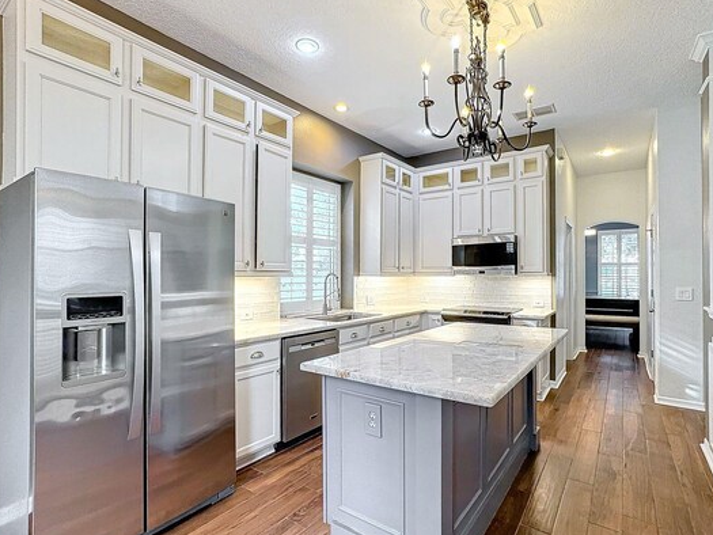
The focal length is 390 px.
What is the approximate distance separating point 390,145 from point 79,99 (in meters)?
3.74

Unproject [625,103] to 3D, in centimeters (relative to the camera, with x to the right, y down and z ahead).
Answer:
(273, -166, 382)

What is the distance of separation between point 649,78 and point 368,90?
2.47 meters

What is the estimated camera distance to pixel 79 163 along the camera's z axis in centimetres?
219

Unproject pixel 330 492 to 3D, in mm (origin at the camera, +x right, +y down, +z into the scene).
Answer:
(-119, 1083, 1885)

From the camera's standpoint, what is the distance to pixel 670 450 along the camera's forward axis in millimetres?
2832

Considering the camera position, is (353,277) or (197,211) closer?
(197,211)

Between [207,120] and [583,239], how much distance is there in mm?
6304

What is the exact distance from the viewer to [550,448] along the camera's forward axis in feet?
9.58

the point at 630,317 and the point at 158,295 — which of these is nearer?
the point at 158,295

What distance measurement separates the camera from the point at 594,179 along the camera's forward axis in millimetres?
6647

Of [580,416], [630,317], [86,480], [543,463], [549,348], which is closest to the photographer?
[86,480]

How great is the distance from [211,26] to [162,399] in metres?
2.45

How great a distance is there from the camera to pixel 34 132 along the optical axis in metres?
2.05

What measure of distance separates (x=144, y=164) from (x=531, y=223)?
382cm

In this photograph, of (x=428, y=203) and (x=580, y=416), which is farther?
(x=428, y=203)

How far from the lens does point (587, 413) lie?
11.9ft

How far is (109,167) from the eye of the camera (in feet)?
7.57

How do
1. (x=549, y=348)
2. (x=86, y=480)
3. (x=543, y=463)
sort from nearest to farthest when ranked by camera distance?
(x=86, y=480) → (x=549, y=348) → (x=543, y=463)

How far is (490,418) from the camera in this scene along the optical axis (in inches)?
83.5

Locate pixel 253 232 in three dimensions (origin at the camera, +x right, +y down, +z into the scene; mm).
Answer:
(-802, -273, 3116)

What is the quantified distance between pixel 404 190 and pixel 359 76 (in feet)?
6.34

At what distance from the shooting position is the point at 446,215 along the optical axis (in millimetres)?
5029
